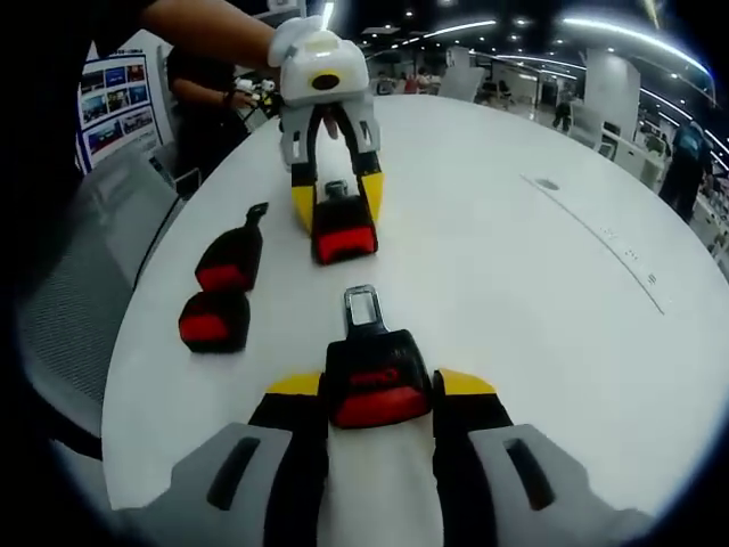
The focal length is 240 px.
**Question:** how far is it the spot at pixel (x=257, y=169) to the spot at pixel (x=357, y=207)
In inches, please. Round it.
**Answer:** roughly 14 inches

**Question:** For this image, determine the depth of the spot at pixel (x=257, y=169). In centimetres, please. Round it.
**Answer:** roughly 42 centimetres

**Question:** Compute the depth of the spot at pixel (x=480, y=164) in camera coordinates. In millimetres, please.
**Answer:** roughly 340 millimetres

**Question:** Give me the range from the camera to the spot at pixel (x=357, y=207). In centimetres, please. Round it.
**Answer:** roughly 20 centimetres

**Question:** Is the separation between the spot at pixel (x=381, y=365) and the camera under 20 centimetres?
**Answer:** yes

